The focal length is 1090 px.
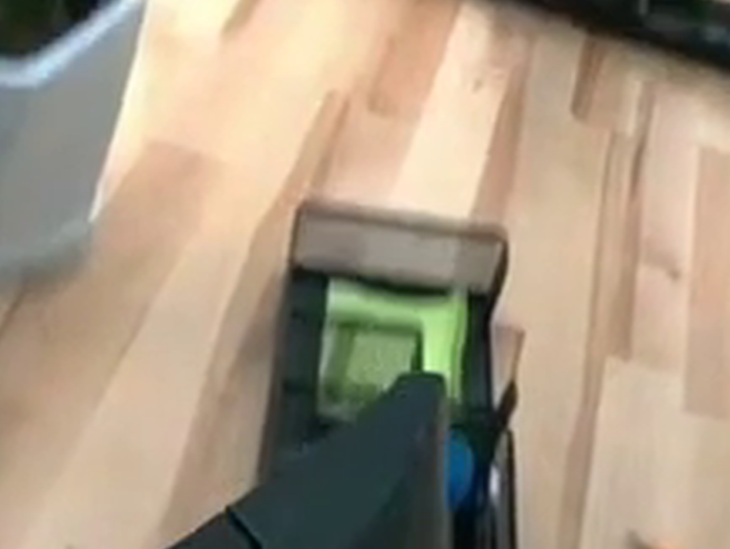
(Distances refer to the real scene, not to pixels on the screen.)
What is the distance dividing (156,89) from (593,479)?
1.055ft

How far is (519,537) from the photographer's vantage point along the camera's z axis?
1.577ft

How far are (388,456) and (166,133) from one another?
0.54 metres

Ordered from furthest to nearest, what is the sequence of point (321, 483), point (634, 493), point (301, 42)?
point (301, 42) → point (634, 493) → point (321, 483)

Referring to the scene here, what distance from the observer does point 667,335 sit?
569 millimetres

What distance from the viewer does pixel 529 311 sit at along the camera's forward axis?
0.56m

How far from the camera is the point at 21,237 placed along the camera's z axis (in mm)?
512

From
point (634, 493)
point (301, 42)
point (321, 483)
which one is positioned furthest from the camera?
point (301, 42)

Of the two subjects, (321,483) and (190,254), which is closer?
(321,483)

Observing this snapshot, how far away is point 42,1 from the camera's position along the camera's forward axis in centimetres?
46.9

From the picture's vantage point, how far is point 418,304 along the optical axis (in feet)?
1.79

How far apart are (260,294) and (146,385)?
0.243 feet

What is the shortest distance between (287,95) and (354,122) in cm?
4.2

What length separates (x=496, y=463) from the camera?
0.47 m

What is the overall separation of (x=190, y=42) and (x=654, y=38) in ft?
1.02

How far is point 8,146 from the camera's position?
0.45 metres

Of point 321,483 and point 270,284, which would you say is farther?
point 270,284

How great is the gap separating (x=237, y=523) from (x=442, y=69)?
62.6cm

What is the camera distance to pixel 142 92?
621 mm

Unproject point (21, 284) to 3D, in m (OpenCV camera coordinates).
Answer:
(-0.153, 0.004, 0.525)

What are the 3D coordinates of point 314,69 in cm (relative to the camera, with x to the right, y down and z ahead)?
(-2.8, -12.3, 66.0)

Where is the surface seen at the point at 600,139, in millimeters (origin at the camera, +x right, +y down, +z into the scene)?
(148, -84, 664)
